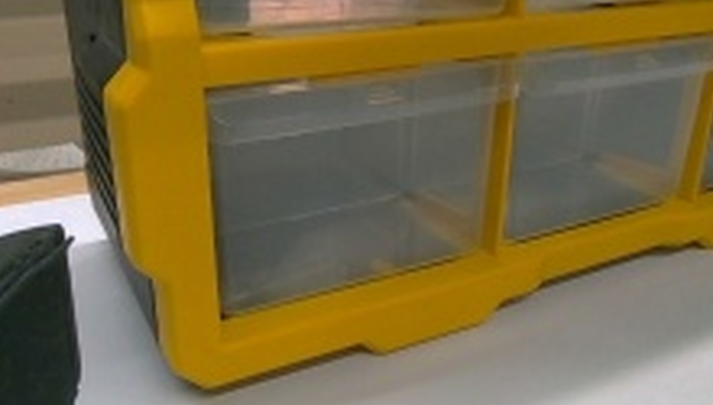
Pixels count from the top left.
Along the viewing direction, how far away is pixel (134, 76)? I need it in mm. Roughly 188 mm from the viewpoint.
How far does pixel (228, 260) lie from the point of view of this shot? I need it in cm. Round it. Roughly 24 cm.
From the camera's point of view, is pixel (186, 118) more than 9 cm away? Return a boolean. True
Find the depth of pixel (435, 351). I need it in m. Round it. It's about 0.27 m away.
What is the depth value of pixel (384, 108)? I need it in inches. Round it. The camera is 9 in from pixel (384, 108).
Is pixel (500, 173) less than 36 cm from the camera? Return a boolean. True
